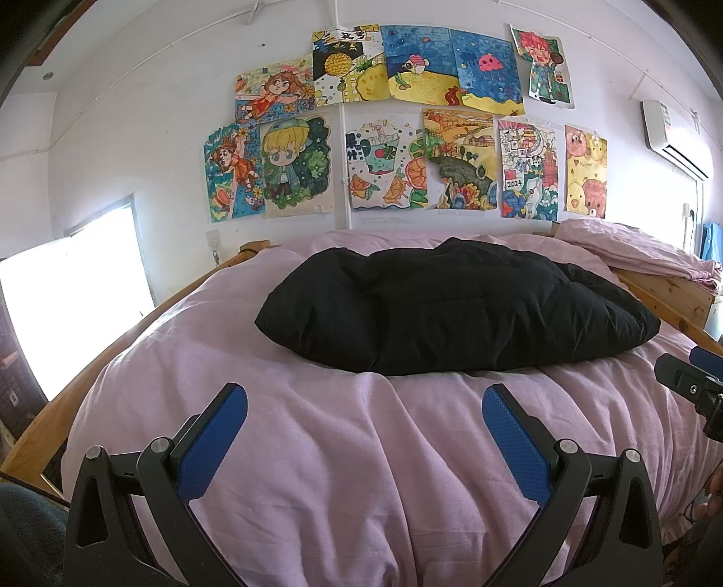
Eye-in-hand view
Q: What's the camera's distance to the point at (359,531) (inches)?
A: 6.0 inches.
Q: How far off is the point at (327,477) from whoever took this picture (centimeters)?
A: 18.2 centimeters.
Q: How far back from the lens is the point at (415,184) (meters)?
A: 0.864 meters.
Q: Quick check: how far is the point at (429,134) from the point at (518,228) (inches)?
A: 18.6 inches.
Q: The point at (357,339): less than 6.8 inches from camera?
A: No.
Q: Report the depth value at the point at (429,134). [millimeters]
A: 788 millimeters.
